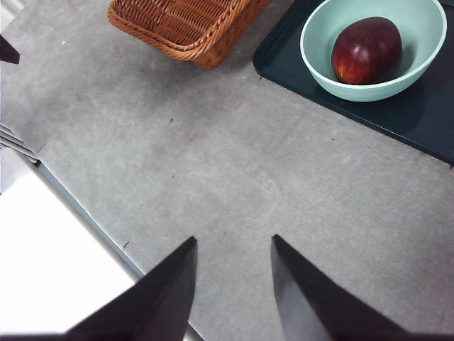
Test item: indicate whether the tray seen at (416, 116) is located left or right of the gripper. Right
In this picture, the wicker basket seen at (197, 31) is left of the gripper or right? Left
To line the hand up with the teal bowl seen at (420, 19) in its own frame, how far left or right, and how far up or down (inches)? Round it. Right: 7 in, up: 4 in
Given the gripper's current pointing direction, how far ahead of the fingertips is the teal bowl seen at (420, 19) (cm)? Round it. About 22 cm
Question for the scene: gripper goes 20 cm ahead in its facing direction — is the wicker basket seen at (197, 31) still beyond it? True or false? True
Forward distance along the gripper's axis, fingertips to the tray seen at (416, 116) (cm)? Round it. About 19 cm
